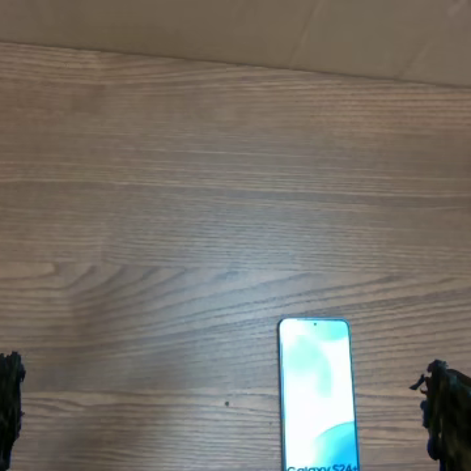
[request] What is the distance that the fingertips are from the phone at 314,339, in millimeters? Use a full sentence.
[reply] The gap from the gripper tips to the phone at 314,339 is around 362mm.
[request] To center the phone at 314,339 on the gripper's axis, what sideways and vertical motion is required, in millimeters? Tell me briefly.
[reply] Shift 90mm to the right and 216mm down.
